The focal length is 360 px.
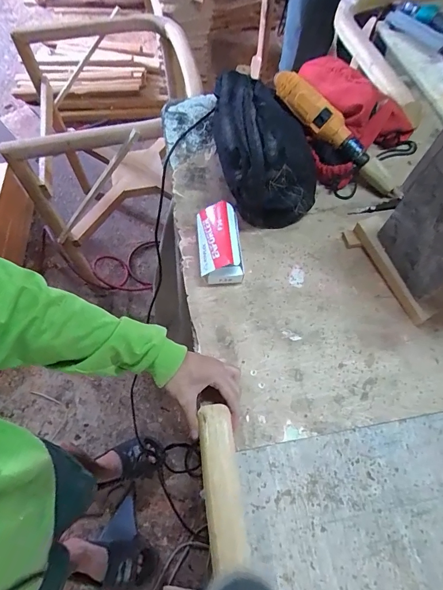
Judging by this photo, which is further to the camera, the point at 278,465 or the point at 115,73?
the point at 115,73

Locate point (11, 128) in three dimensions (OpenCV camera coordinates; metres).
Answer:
(-1.122, -0.889, 1.921)

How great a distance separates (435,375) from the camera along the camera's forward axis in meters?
0.560

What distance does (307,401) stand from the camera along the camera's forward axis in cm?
54.1

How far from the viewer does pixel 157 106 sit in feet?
6.310

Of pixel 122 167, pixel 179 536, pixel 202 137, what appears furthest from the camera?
pixel 122 167

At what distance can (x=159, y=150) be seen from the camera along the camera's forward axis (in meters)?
1.328

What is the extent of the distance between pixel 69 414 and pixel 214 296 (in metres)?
0.916

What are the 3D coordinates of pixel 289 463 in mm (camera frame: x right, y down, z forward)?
(95, 237, 504)

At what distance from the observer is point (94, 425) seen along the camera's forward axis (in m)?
1.242

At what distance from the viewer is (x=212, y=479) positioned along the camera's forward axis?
0.460 meters

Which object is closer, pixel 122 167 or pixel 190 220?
pixel 190 220

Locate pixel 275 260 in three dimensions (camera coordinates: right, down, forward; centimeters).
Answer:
(9.8, -6.2, 65.1)

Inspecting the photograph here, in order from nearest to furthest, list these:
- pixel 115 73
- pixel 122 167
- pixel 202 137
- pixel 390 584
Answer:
pixel 390 584
pixel 202 137
pixel 122 167
pixel 115 73

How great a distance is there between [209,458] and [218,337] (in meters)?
0.187

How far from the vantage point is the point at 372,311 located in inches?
23.91

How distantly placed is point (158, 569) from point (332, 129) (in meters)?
1.228

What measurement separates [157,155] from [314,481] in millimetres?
1183

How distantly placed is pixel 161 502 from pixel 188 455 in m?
0.160

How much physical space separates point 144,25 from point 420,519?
1434mm

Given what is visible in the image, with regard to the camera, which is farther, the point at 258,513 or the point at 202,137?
the point at 202,137

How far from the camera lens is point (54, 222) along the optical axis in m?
1.107

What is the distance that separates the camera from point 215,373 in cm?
49.7
